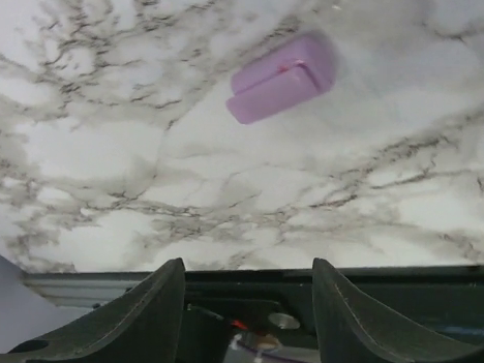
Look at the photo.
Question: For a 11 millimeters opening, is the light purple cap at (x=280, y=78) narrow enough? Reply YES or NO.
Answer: NO

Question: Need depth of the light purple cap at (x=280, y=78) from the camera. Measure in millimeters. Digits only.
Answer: 160

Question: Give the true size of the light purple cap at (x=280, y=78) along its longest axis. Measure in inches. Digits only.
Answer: 2.0

